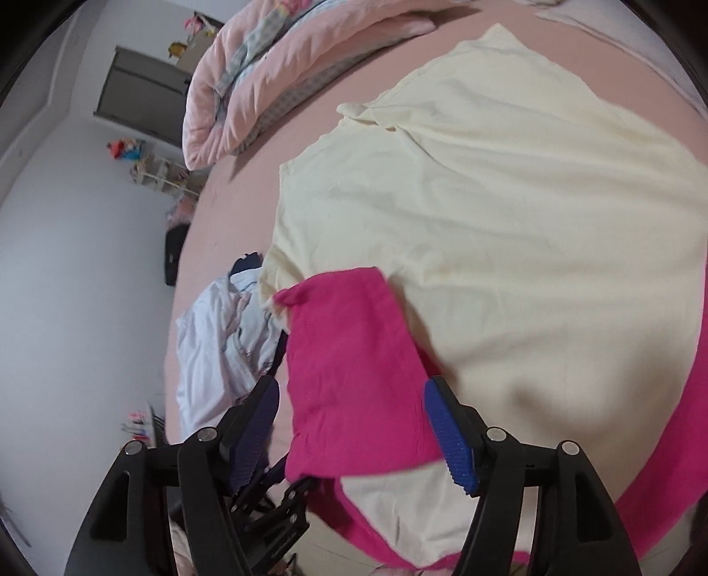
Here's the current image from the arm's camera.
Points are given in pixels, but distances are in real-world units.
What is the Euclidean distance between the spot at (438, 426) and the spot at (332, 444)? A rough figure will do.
around 142 millimeters
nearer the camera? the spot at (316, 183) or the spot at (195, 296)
the spot at (316, 183)
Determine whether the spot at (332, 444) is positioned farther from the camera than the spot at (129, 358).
nope
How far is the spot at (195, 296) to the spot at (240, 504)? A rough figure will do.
around 709 millimeters
